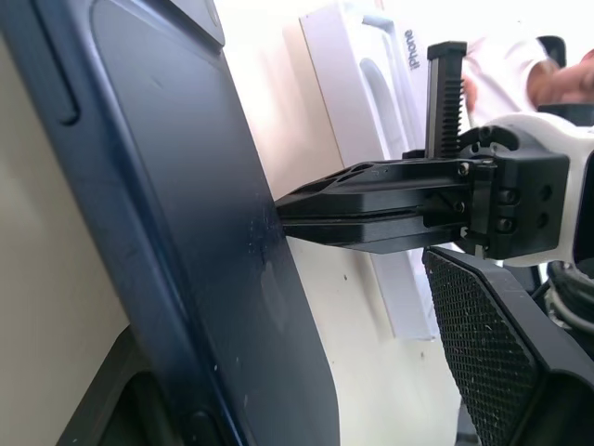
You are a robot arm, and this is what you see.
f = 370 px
I'd like to know the distance between pixel (475, 335) and pixel (284, 225).
A) 6.9 cm B) 14.4 cm
Answer:
A
the depth at pixel (457, 310)?
A) 8.2 cm B) 12.7 cm
Answer:
A
Distance of pixel (380, 294) relative to pixel (438, 79)?
A) 13.1 cm B) 8.0 cm
Answer:
A
What's the range from the camera to pixel (198, 242)?
A) 12.6 cm B) 3.0 cm C) 6.1 cm D) 25.9 cm
Answer:
C
does pixel (475, 335) exceed 3 cm in distance from the camera
A) Yes B) No
Answer:
A
Who's farther from the camera here, pixel (380, 294) or pixel (585, 136)?
A) pixel (380, 294) B) pixel (585, 136)
Answer:
A
Which is nearer to the camera, would you say: pixel (284, 225) or pixel (438, 79)?
A) pixel (284, 225) B) pixel (438, 79)
Answer:
A
Now find how far pixel (585, 136) is from pixel (198, 242).
A) 13.7 cm B) 20.6 cm
Answer:
A
